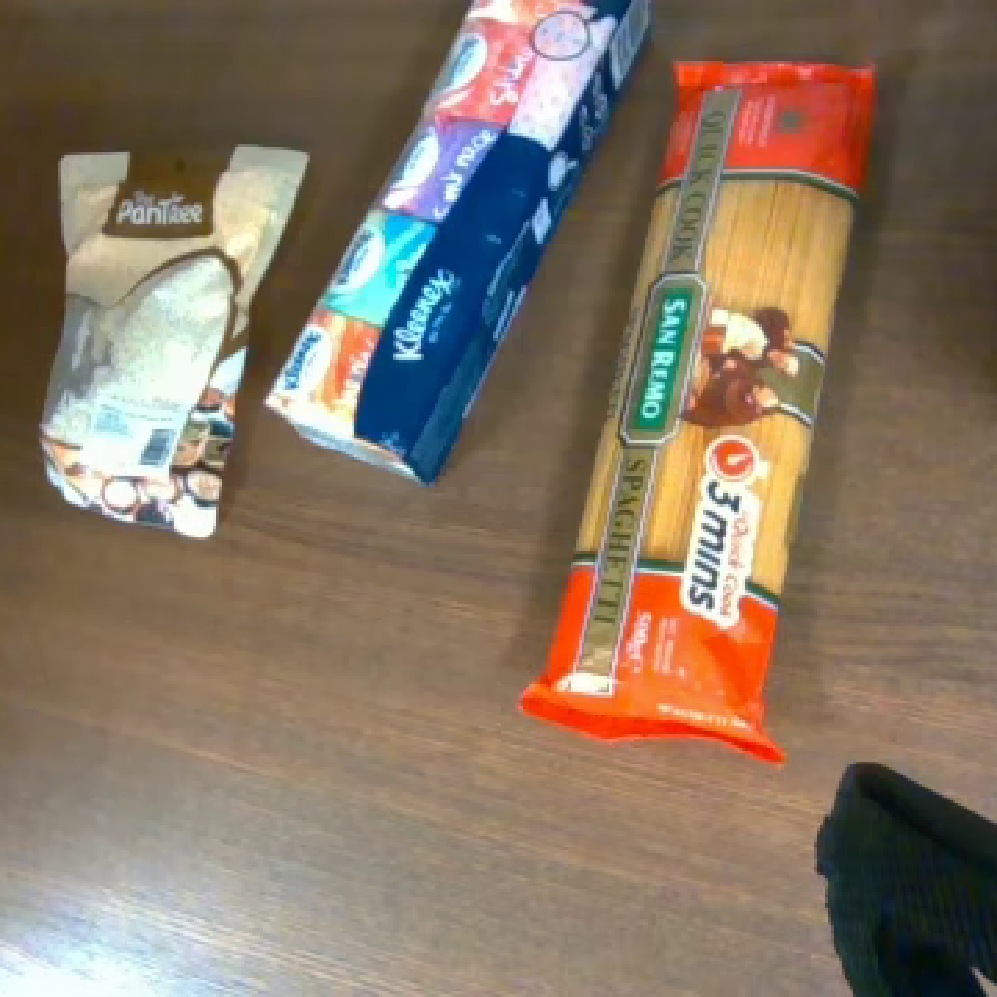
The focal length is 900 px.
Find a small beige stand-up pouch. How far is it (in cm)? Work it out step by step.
Position in the image: (148, 333)
Edges: (96, 511), (187, 151)
Size in the image = sqrt((187 - 96)^2 + (511 - 151)^2) = 371 px
Physical size ≈ 21.1 cm
Depth = focal length * physical size / size in the image = 900 * 21.1 / 371 = 51.2 cm
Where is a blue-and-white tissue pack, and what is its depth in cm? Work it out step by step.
Position in the image: (461, 234)
Edges: (390, 178), (543, 250)
Size in the image = sqrt((543 - 390)^2 + (250 - 178)^2) = 169 px
Physical size ≈ 7.9 cm
Depth = focal length * physical size / size in the image = 900 * 7.9 / 169 = 42.1 cm
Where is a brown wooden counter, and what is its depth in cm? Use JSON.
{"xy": [339, 696], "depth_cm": 41.3}
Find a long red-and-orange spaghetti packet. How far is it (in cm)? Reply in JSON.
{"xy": [702, 416], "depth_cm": 35.9}
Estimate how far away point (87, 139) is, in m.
0.567
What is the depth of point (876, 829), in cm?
8.9
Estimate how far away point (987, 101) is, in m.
0.396
